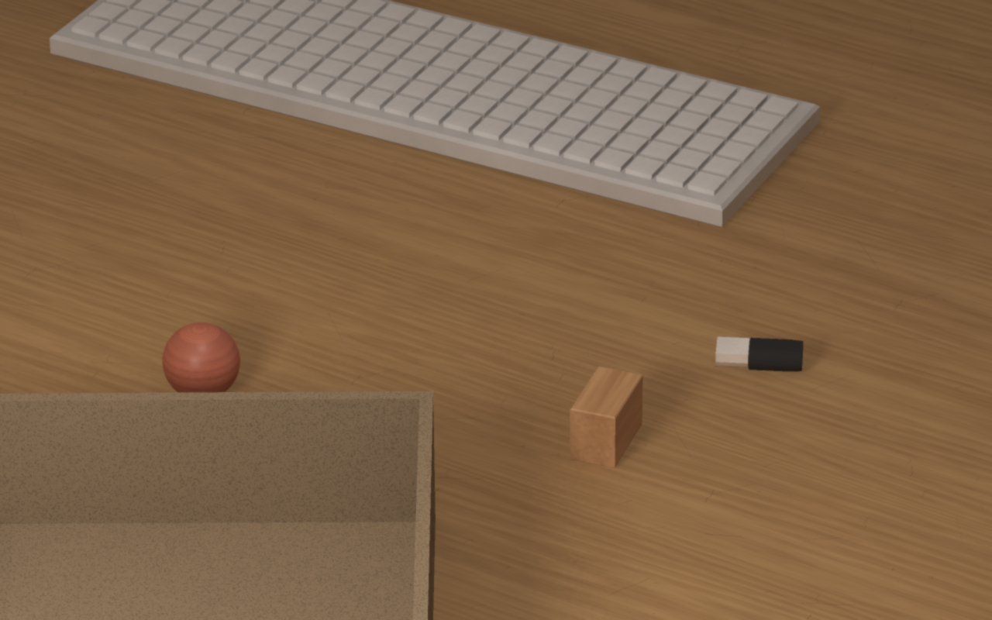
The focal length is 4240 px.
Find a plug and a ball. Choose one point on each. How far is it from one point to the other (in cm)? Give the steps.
Plug: at (760, 353), depth ≈ 218.8 cm
Ball: at (201, 359), depth ≈ 214.9 cm
Gap across the image ≈ 28.6 cm
Depth gap = 218.8 - 214.9 = 3.9 cm
Distance = sqrt(gap across the image^2 + depth gap^2) = sqrt(28.6^2 + 3.9^2) = 28.9 cm
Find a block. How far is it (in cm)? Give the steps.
Location: (606, 417)
Edge pixels: (596, 464), (615, 369)
Size in pixels = sqrt((615 - 596)^2 + (464 - 369)^2) = 97 px
Actual size ≈ 5.1 cm
Distance from the camera = focal length * actual size / size in pixels = 4240 * 5.1 / 97 = 222.9 cm
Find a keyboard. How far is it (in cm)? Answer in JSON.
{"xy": [462, 93], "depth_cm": 241.1}
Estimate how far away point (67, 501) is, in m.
2.070
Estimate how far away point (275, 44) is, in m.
2.465
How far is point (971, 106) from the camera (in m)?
2.429
